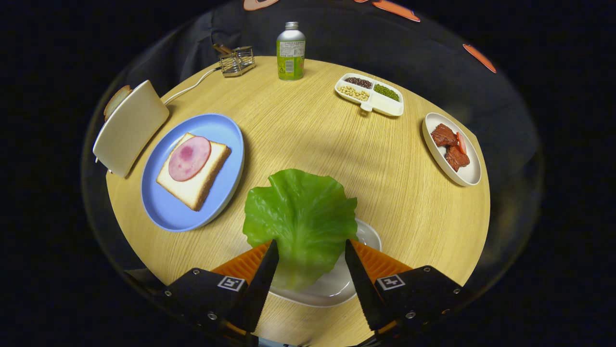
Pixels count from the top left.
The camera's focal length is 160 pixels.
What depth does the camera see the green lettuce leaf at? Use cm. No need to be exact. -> 14
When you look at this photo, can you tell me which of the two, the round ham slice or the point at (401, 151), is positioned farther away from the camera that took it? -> point at (401, 151)
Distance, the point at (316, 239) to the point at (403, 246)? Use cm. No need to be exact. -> 13
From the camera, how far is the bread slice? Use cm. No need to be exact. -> 17
